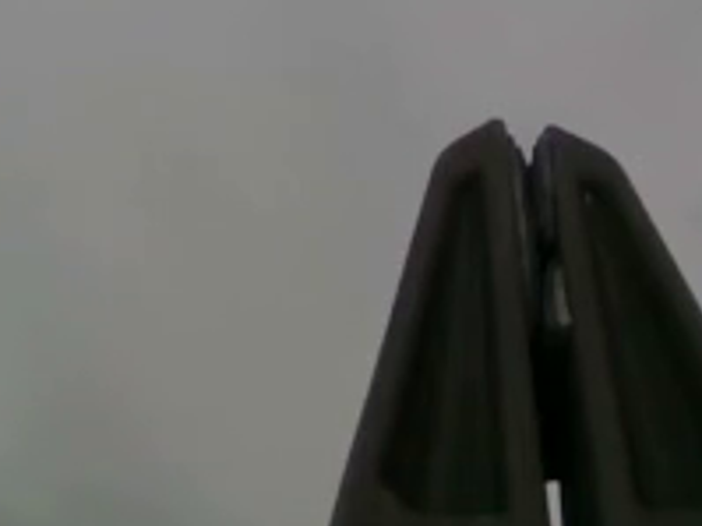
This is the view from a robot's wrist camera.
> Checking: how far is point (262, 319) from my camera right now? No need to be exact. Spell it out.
thirteen inches
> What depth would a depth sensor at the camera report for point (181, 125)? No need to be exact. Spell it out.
eleven inches
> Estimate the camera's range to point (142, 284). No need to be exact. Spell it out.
fourteen inches
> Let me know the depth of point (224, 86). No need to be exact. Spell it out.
eleven inches
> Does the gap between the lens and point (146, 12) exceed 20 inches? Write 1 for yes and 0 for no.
0
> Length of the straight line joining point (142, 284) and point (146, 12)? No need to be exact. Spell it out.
four inches
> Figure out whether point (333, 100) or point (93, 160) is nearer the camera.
point (333, 100)
